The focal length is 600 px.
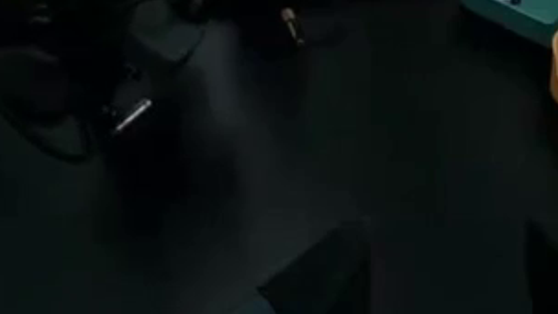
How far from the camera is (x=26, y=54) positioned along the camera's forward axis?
45.6 centimetres

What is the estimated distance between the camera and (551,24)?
1.693 ft

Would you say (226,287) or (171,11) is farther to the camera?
(171,11)

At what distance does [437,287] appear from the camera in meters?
0.423

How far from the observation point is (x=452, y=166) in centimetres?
48.4

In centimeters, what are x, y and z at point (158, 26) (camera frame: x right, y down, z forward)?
(-9.0, -10.1, 48.1)

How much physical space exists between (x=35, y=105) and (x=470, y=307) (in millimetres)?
338

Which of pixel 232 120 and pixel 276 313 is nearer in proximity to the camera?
pixel 276 313

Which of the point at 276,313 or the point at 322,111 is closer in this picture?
the point at 276,313

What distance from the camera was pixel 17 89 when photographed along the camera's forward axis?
450mm

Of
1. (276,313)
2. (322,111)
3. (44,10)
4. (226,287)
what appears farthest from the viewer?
(322,111)

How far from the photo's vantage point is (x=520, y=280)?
1.363 feet

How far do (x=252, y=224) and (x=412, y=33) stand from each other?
26.0 cm

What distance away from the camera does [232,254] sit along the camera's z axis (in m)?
0.463

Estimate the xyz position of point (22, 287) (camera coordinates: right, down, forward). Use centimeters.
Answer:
(-18.0, 9.3, 47.2)

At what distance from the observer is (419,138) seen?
50.6cm

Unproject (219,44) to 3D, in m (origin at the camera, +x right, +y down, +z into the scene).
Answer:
(-0.056, -0.112, 0.610)

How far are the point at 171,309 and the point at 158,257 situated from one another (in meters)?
0.044

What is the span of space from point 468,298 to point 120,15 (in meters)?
0.331

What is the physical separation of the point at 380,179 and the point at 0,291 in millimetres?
291

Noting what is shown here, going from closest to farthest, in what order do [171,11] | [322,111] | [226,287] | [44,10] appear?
[44,10]
[226,287]
[171,11]
[322,111]

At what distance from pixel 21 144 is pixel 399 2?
0.383 metres

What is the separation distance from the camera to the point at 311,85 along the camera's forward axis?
0.561m
